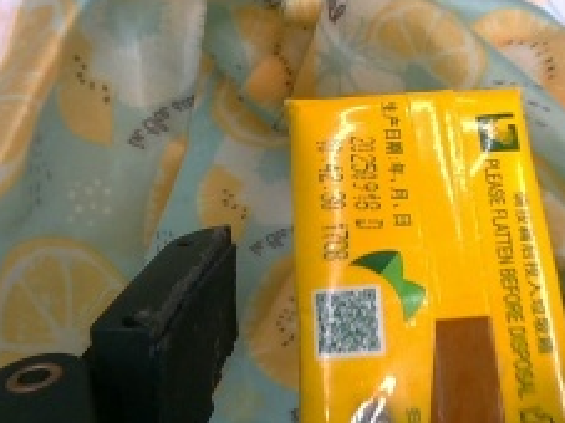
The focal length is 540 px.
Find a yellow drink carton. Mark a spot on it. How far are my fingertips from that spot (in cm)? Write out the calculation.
Where the fingertips would meet: at (407, 264), depth ≈ 11.4 cm
Yellow drink carton: at (431, 304), depth ≈ 7.8 cm
Ahead = object depth − fingertip depth = 7.8 − 11.4 = -3.6 cm
Right of the fingertips ≈ 0.1 cm
Down from the fingertips ≈ 0.3 cm
Total distance = √(ahead² + right² + down²) = √((-3.6)² + 0.1² + 0.3²) = 3.6 cm
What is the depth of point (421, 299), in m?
0.078
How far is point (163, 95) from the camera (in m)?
0.138
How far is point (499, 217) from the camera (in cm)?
8.2
